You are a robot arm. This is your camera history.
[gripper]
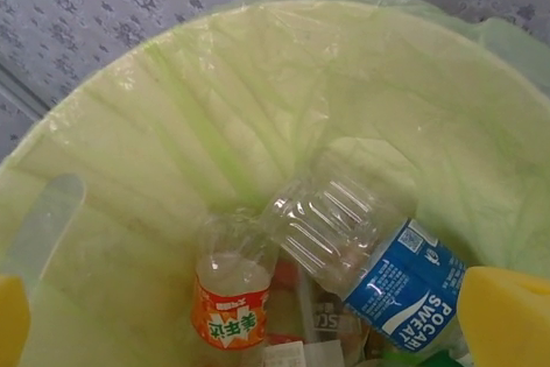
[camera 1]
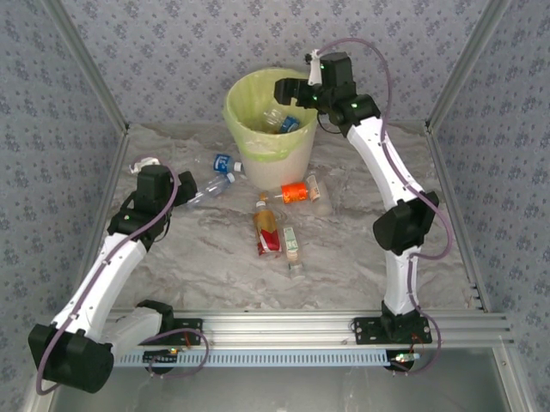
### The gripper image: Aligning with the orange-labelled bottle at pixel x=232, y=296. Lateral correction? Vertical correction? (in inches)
0.2in to the left, 6.6in down

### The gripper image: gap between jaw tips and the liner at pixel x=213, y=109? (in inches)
approx. 7.6in

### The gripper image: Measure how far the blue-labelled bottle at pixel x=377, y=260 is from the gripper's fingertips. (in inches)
approx. 7.7in

